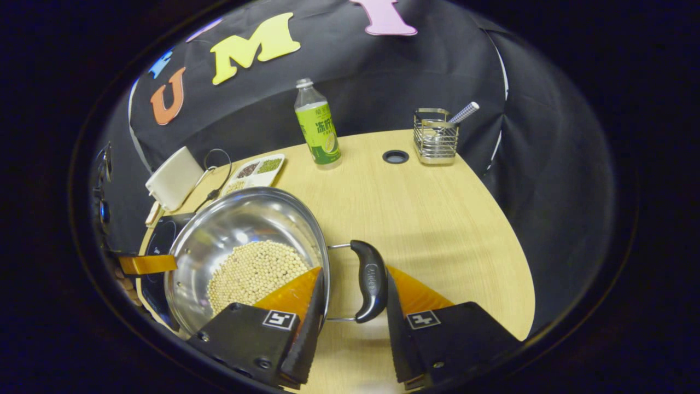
Okay, pixel (289, 235) versus pixel (437, 184): which one's closer to the camera?

Pixel (289, 235).

What's the distance to pixel (338, 162) from the camera position (cm)?

36.8 cm.

Is the separation between pixel (304, 110) and the camera under 40 cm? True or false?

True.

